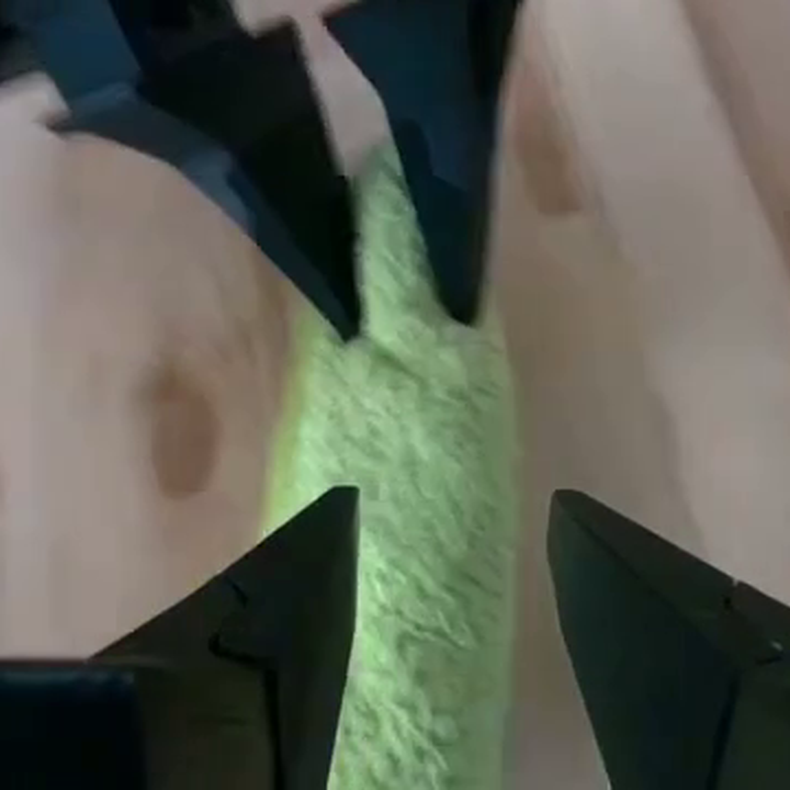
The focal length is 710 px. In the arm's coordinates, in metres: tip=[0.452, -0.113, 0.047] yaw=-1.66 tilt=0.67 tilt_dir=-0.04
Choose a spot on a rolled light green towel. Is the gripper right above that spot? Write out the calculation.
Rolled light green towel: at (393, 470)
Spot straight below the gripper: (464, 540)
Offset right in the picture: about -0.013 m
Offset up in the picture: about 0.013 m
Picture right, in the arm's axes = (cos(yaw), sin(yaw)) = (cos(-1.66), sin(-1.66)) = (-0.089, -0.996)
Picture up, in the arm's axes = (-sin(yaw), cos(yaw)) = (0.996, -0.089)
Move = offset right * picture right + offset up * picture up = -0.013 * (-0.089, -0.996) + 0.013 * (0.996, -0.089) = (0.014, 0.012) m
Goal = tip + move = (0.452, -0.113) + (0.014, 0.012) = (0.466, -0.101) m
Length of the move = sqrt(0.014^2 + 0.012^2) = 0.018 m
Lined up (within 0.02 m)? 0.018 < 0.02, so yes
